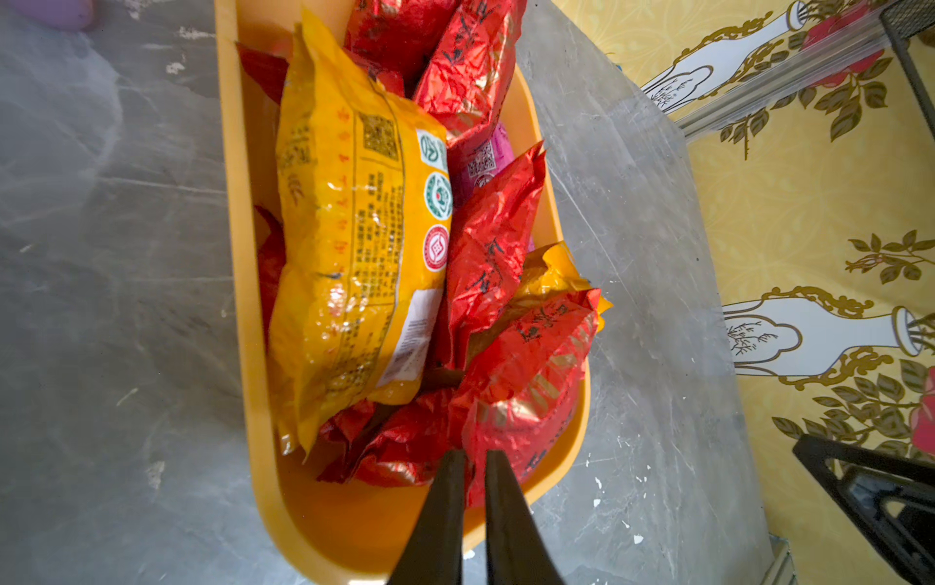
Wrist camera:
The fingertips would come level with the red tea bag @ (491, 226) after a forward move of 6.4 centimeters.
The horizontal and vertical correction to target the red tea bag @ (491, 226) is 0.9 centimeters to the right and 4.8 centimeters up.
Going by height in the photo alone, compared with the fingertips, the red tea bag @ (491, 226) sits higher.
